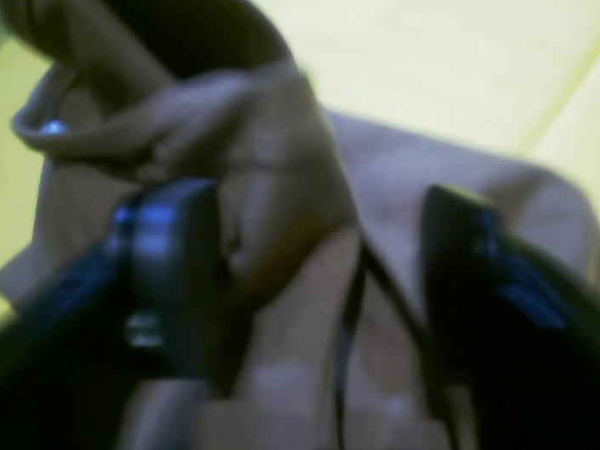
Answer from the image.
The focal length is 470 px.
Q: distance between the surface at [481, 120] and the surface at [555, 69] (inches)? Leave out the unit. 1.8
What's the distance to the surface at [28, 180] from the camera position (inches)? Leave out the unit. 9.2
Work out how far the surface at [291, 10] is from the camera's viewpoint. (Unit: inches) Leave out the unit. 10.0
